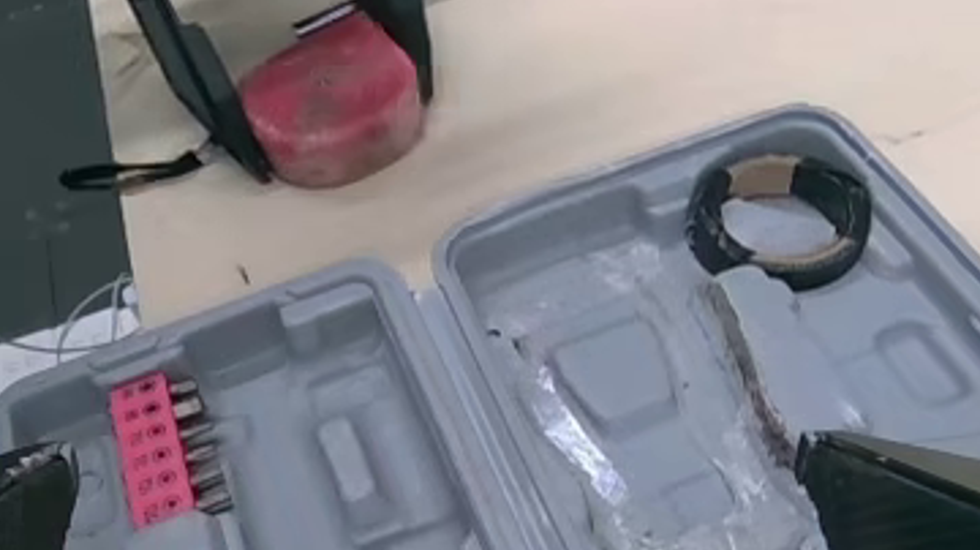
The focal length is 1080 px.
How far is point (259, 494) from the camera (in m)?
0.268
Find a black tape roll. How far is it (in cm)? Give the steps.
Pixel: (815, 181)
Edges: (689, 201), (866, 236)
Size in the image = √((866 - 689)² + (236 - 201)²) = 180 px
Physical size ≈ 4.4 cm
Depth = focal length × physical size / size in the image = 1080 × 4.4 / 180 = 26.4 cm
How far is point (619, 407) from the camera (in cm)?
26.4
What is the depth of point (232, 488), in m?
0.271
